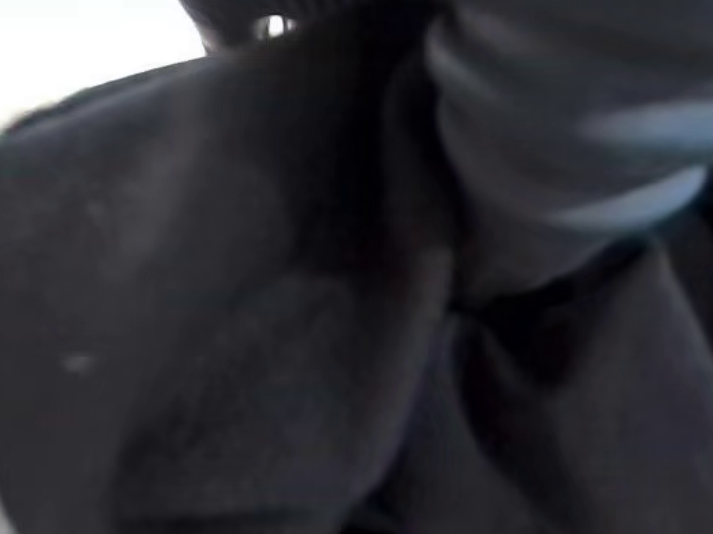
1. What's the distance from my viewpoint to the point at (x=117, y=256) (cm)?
I'd estimate 7.1 cm.
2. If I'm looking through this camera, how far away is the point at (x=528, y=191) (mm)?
65 mm, roughly.
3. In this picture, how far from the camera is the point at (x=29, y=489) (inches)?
The camera is 2.7 in from the point at (x=29, y=489).
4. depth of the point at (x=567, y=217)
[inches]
Looks like 2.6 in.
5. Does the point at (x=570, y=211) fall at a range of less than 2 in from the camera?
No
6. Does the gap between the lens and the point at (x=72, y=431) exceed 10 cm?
No
